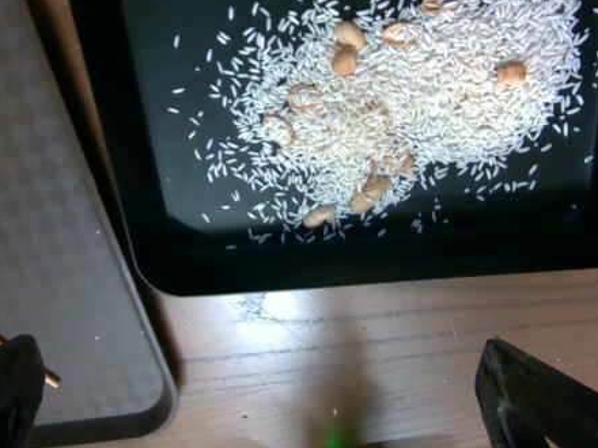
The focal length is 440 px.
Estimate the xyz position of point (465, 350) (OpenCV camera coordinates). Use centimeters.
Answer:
(11.3, 8.7, 31.6)

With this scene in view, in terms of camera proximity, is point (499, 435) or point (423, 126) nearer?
point (499, 435)

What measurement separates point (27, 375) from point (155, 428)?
280 millimetres

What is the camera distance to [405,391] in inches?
13.00

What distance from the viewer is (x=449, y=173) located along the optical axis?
0.862 feet

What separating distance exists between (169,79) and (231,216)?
0.294 feet

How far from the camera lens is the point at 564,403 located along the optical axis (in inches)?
3.00

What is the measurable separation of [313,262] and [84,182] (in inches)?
6.01

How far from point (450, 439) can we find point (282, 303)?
0.565ft

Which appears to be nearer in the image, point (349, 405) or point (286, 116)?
point (286, 116)

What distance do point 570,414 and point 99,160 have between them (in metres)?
0.26

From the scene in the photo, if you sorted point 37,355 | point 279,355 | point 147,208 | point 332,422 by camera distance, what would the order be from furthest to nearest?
point 332,422
point 279,355
point 147,208
point 37,355

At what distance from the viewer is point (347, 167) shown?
0.855 feet

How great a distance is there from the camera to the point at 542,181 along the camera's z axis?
0.872 ft

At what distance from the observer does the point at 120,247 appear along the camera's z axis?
28.1 cm

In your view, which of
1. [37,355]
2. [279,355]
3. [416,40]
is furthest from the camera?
[279,355]

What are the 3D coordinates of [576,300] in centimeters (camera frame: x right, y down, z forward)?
(17.6, 4.9, 29.9)

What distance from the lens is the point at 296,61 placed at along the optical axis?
0.784ft

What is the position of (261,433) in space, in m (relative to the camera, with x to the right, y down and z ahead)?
(-0.030, 0.166, 0.349)

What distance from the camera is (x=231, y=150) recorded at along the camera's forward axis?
258 millimetres

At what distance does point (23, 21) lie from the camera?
23.0 cm

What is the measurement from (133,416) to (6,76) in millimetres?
263

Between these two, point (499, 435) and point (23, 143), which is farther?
point (23, 143)
